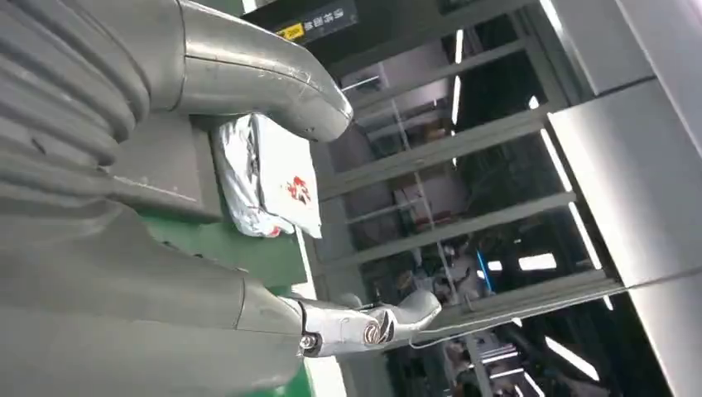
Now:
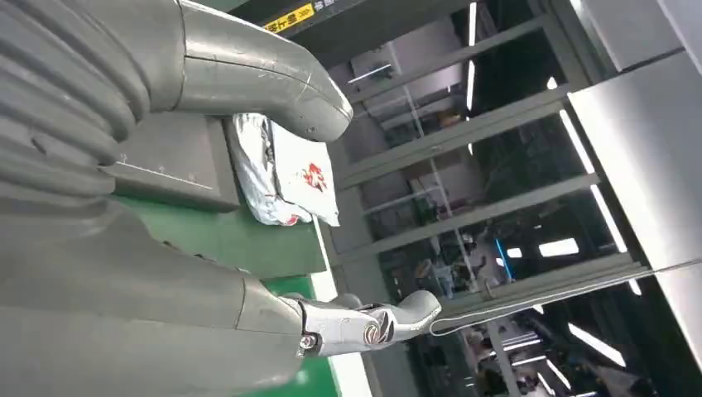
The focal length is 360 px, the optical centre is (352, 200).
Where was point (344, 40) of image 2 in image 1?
[332, 60]
